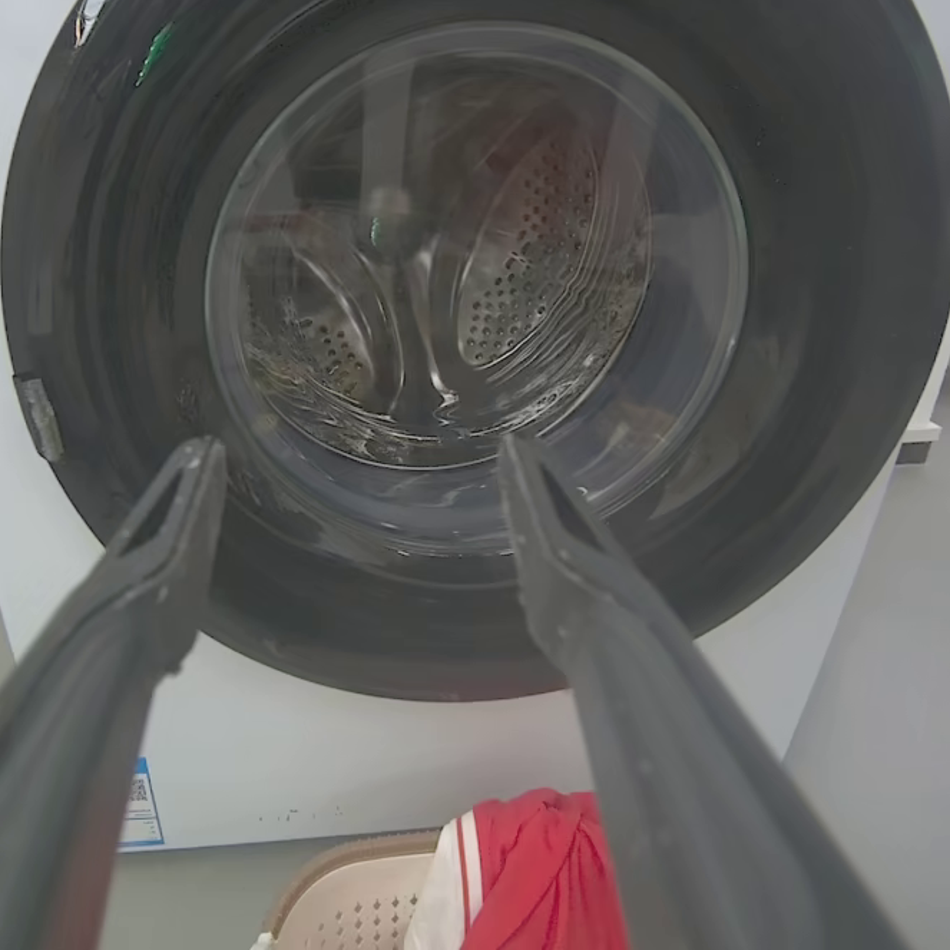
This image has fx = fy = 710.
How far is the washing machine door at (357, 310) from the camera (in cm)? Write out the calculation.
True size ≈ 48.2 cm
Endpoints: (3, 310), (949, 310)
Size in pixels = 949 - 3 = 946 px
Depth = focal length * true size / size in pixels = 710 * 48.2 / 946 = 36.2 cm
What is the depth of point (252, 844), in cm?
60.6
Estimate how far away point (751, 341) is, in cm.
39.2
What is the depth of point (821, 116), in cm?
32.7
